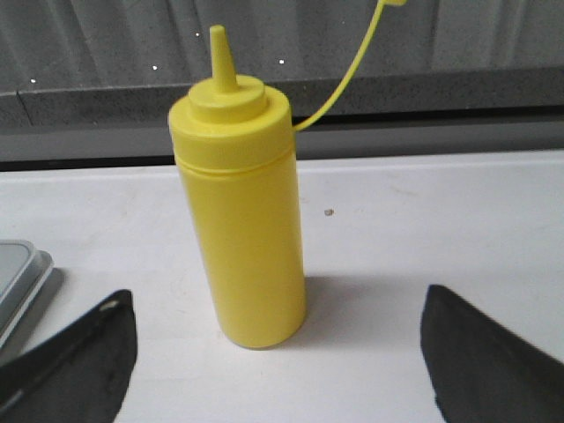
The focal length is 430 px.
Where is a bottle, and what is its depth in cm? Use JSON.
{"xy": [232, 132], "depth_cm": 19.2}
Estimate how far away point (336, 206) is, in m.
0.406
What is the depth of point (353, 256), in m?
0.353
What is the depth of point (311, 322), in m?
0.305
